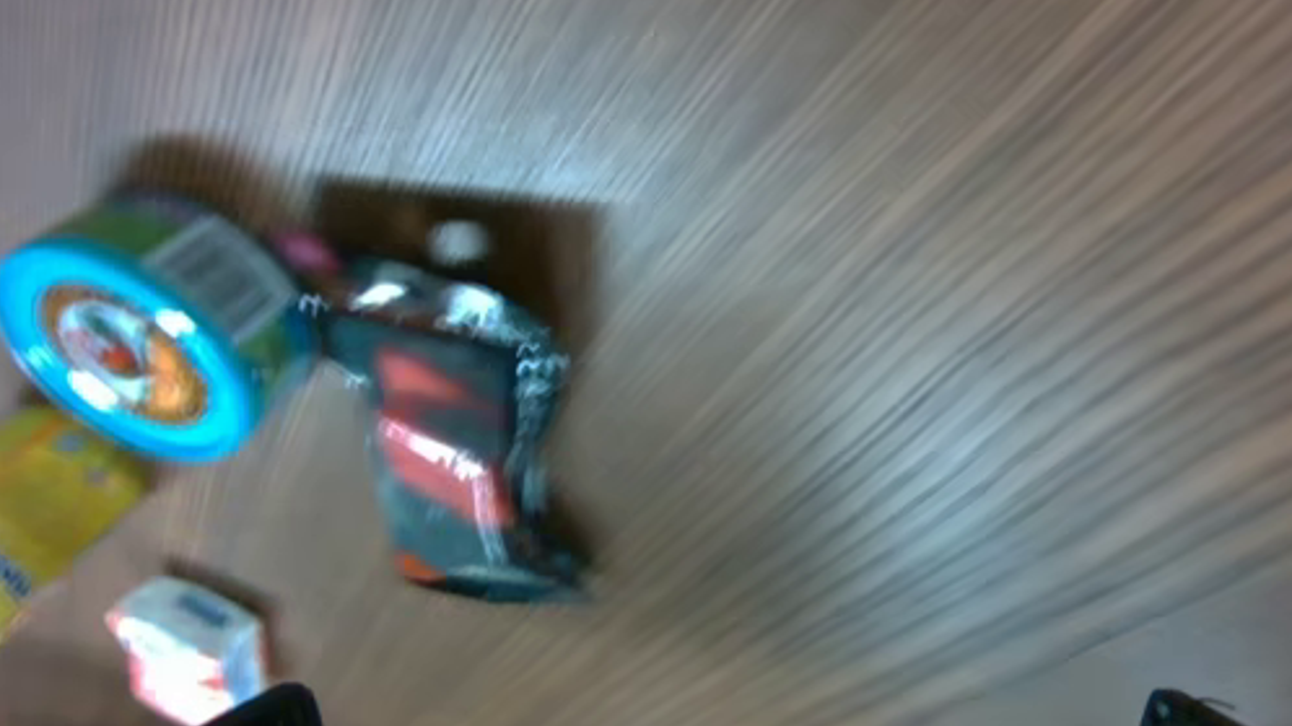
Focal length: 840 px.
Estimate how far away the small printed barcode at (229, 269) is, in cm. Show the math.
Actual size: about 2.4 cm
Edge pixels: (196, 304), (256, 243)
Size in the image = sqrt((256 - 196)^2 + (304 - 243)^2) = 86 px
Depth = focal length * actual size / size in the image = 840 * 2.4 / 86 = 23.4 cm
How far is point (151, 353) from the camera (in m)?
0.222
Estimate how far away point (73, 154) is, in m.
0.229
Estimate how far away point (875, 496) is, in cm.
24.2
